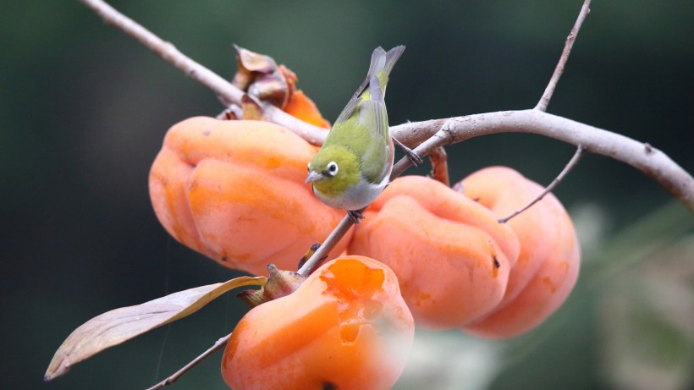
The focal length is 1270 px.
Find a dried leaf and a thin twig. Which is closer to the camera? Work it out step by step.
Dried leaf: at (135, 322), depth: about 52.2 cm
Thin twig: at (551, 184), depth: about 58.2 cm
Comparison: 52.2 < 58.2
Closer to the camera: dried leaf
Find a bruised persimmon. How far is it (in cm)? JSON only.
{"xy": [239, 193], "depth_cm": 65.0}
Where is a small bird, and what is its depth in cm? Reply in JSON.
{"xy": [358, 144], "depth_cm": 68.2}
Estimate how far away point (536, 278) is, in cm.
71.9
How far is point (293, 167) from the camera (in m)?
0.664
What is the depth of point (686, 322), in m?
0.345
